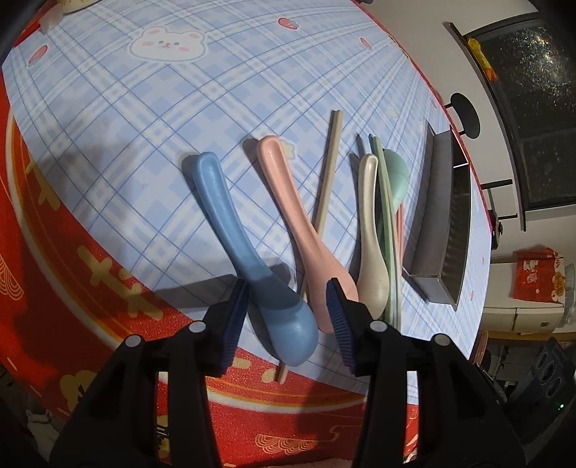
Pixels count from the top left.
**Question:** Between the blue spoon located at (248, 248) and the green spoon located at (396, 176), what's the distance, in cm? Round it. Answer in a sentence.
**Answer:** From the blue spoon located at (248, 248) to the green spoon located at (396, 176) it is 15 centimeters.

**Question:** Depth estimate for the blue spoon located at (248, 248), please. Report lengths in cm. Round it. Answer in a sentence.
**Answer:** Measured from the camera, the blue spoon located at (248, 248) is 12 centimeters away.

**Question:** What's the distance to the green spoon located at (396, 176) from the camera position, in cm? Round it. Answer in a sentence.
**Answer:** The estimated depth of the green spoon located at (396, 176) from the camera is 19 centimeters.

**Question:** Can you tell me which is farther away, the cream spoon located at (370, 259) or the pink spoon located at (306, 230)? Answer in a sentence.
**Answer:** Of the cream spoon located at (370, 259) and the pink spoon located at (306, 230), the one sitting further away is the cream spoon.

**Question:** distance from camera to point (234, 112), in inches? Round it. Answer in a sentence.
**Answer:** In this image, the depth of point (234, 112) is roughly 5 inches.

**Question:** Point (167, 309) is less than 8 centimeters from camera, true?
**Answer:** No

